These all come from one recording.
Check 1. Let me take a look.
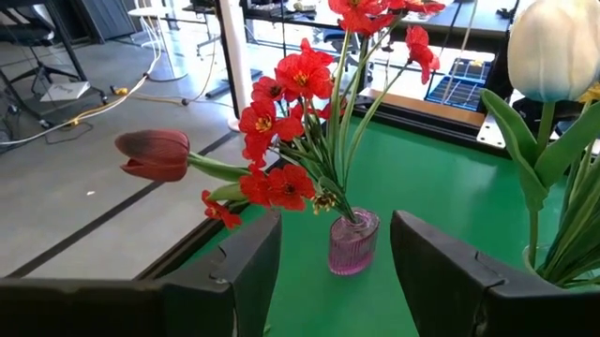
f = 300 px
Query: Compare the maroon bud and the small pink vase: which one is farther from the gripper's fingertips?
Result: The small pink vase
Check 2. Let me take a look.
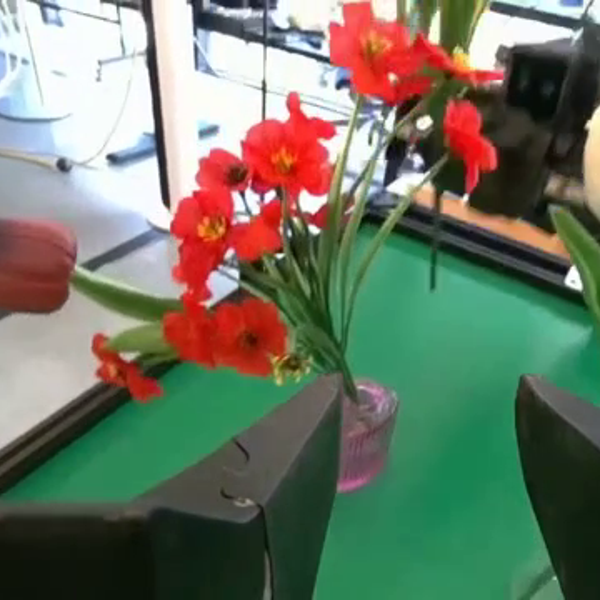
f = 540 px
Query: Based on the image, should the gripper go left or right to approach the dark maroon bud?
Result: Left
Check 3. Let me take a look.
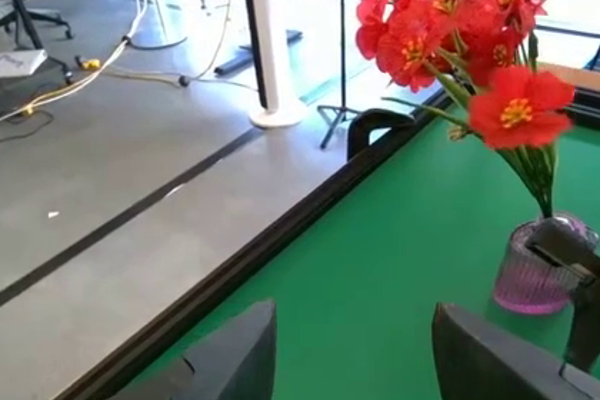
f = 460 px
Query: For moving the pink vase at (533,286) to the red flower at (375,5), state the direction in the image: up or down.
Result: Up
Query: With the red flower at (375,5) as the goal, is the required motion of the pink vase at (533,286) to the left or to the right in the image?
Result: Left
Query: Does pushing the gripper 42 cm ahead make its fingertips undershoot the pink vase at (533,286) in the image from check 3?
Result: No
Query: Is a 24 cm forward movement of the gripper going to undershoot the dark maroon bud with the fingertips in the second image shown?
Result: No
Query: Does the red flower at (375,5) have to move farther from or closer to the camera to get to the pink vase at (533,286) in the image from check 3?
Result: Farther
